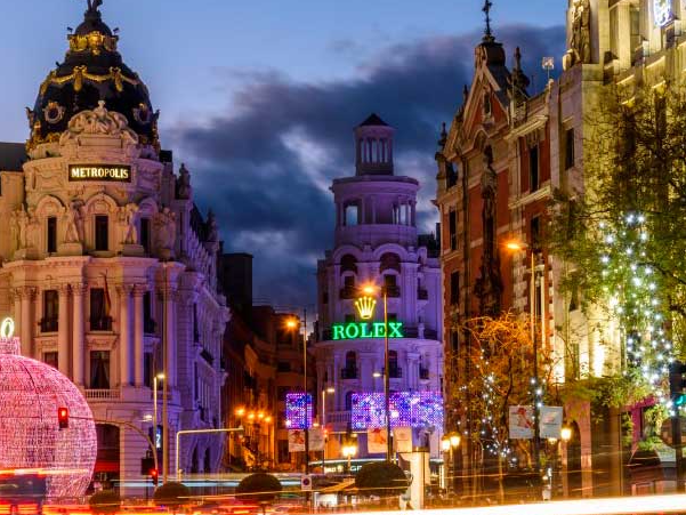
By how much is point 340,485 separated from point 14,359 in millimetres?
15337

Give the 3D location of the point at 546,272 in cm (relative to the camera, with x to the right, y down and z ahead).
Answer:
(833, 61, 7627)

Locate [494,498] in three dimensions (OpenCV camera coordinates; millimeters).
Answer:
(5321, 8441, 65307)

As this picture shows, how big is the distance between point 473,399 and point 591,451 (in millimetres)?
9641

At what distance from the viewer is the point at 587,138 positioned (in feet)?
212

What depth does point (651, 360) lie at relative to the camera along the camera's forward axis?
5096 cm

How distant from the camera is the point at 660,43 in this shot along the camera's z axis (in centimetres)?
6803

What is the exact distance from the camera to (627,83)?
226 ft

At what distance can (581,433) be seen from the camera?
72.6 metres

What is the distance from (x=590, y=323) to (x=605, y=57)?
10.9m

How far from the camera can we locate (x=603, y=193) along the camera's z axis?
5328 centimetres

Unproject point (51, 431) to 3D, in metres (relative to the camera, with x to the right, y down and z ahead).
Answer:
(-12.10, 7.21, 77.29)

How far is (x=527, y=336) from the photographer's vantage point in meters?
73.2

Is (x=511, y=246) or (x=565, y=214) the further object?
(x=511, y=246)

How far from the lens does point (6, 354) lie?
75.9 metres

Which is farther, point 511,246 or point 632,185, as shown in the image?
point 511,246

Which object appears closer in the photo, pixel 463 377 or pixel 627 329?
pixel 627 329

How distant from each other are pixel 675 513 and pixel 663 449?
65.6ft

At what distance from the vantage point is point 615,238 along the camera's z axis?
49738 mm

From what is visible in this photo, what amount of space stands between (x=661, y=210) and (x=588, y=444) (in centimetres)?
2401

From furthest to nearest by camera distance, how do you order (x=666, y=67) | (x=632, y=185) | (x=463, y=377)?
(x=463, y=377) → (x=666, y=67) → (x=632, y=185)

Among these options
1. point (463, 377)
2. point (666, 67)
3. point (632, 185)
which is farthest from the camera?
point (463, 377)

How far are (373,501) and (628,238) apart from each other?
16.4 m
